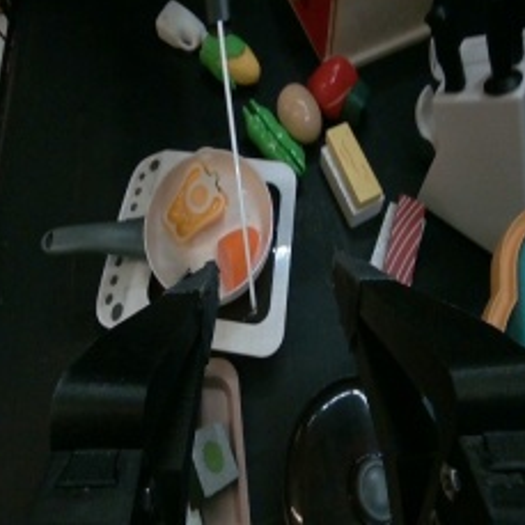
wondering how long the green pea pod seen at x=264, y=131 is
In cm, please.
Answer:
9.5 cm.
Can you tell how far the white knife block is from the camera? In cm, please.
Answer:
30.5 cm.
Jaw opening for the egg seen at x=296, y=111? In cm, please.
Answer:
4.8 cm.
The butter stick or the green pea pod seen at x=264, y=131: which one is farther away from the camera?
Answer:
The green pea pod.
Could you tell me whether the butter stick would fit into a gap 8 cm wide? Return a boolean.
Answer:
True
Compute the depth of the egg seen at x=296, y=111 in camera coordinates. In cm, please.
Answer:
41.7 cm.
